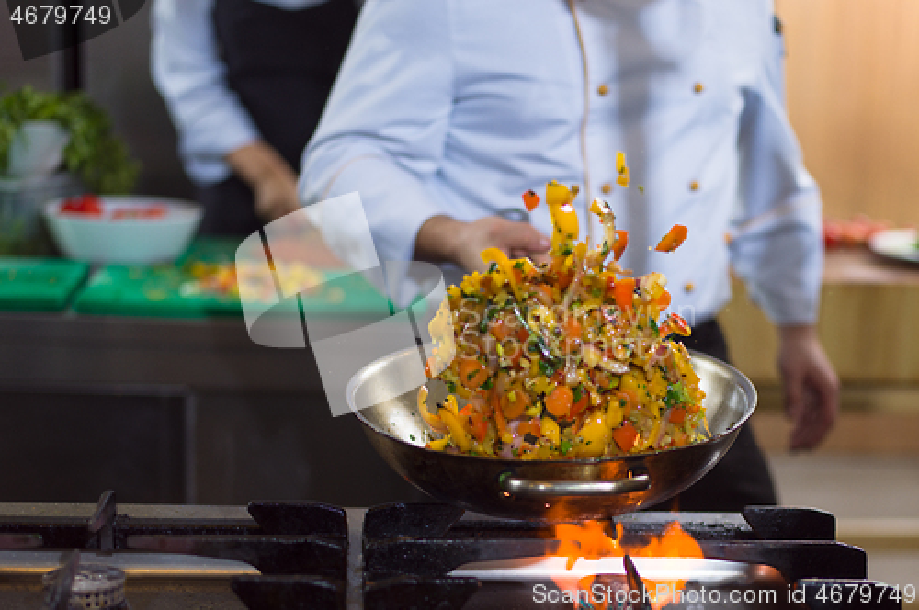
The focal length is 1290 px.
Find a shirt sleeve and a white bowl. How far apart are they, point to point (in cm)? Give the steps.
Shirt sleeve: pixel (778, 206), depth ≈ 170.0 cm
White bowl: pixel (124, 230), depth ≈ 188.2 cm
Difference in the image plane ≈ 90.7 cm
Depth difference = 188.2 - 170.0 = 18.2 cm
Straight-line distance = sqrt(difference in the image plane^2 + depth difference^2) = sqrt(90.7^2 + 18.2^2) = 92.5 cm
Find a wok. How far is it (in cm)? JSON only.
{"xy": [544, 474], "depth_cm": 103.9}
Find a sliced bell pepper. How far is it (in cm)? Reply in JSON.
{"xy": [561, 217], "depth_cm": 114.7}
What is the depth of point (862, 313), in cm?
243.3
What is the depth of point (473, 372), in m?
1.144
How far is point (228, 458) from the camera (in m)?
1.805
